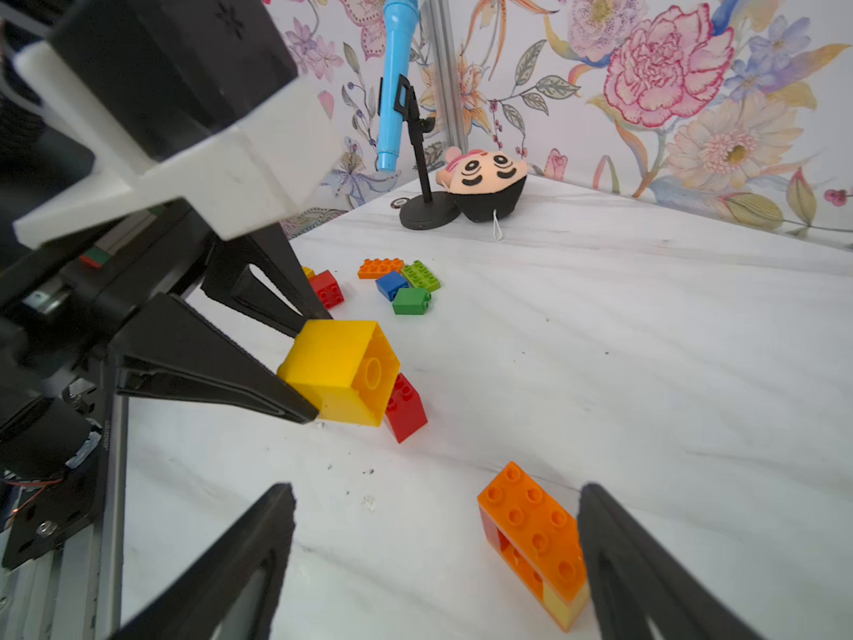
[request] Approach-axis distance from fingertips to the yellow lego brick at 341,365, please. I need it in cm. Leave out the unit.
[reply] 5.3
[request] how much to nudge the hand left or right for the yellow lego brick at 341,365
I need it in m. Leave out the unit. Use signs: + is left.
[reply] 0.038
